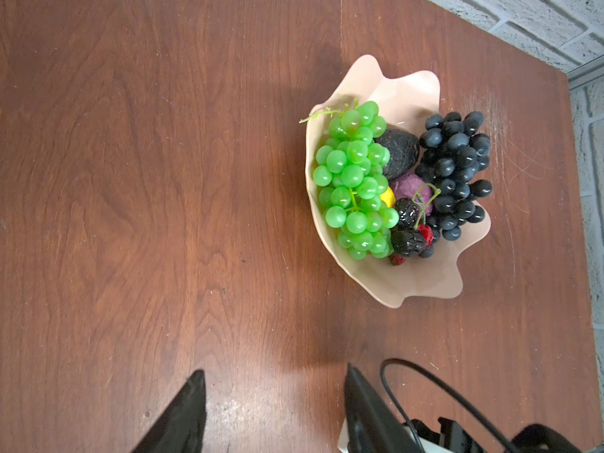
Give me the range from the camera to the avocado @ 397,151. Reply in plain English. The avocado @ 397,151 sits 28.3 cm from the camera.
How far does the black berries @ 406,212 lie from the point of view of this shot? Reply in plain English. Seen from the camera, the black berries @ 406,212 lie at a depth of 26.7 cm.
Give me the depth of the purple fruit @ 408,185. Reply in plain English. The photo places the purple fruit @ 408,185 at a depth of 29.8 cm.
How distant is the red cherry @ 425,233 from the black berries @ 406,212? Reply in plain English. Taking depth into account, the black berries @ 406,212 and the red cherry @ 425,233 are 3.3 cm apart.
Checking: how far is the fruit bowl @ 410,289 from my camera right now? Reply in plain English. The photo places the fruit bowl @ 410,289 at a depth of 28.8 cm.
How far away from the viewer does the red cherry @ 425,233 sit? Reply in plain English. The depth of the red cherry @ 425,233 is 27.9 cm.
